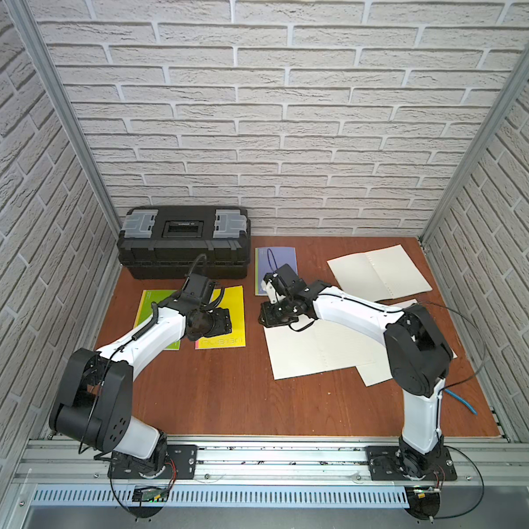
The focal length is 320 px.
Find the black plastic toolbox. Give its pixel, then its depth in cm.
(159, 242), 97.1 cm
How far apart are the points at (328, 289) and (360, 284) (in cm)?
46.3
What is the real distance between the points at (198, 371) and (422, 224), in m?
0.983
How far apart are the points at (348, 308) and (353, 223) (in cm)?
69.6
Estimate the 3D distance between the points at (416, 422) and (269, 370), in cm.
40.1
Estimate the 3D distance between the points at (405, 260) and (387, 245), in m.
0.098
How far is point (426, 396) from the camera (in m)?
0.532
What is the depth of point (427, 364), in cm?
52.1
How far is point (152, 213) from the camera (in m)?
1.049
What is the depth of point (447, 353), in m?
0.537
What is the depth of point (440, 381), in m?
0.554
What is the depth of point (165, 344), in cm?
58.3
